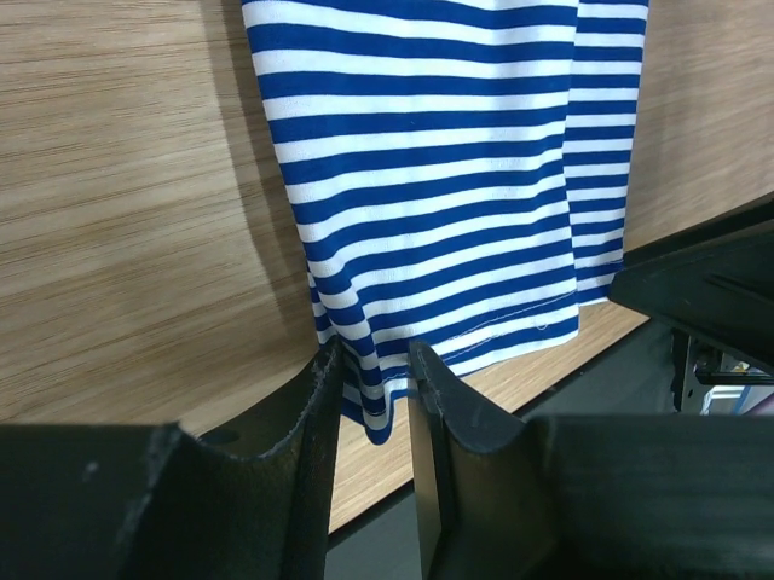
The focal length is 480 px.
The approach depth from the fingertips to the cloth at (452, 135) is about 0.050 m.
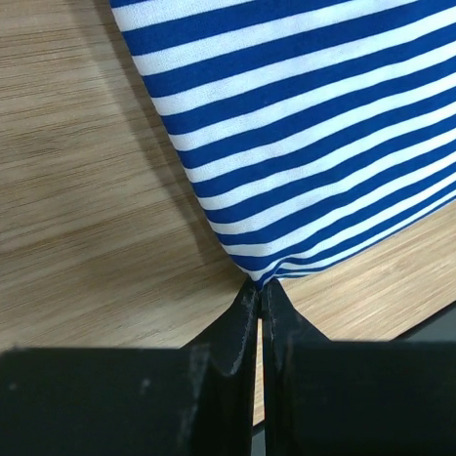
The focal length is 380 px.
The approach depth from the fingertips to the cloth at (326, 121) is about 0.027 m.
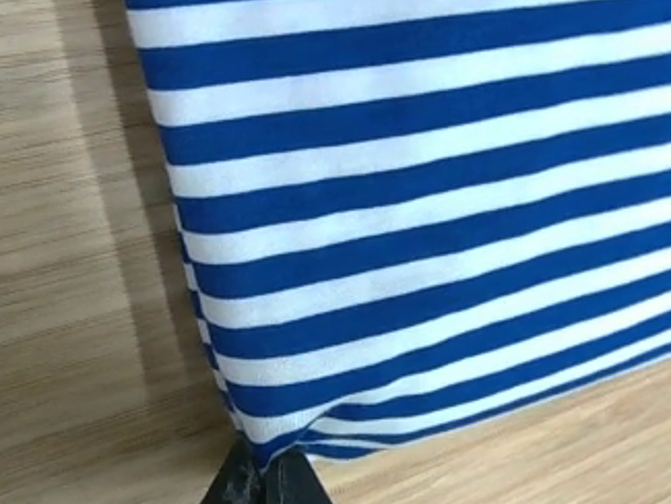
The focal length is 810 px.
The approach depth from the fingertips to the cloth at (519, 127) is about 0.038 m.
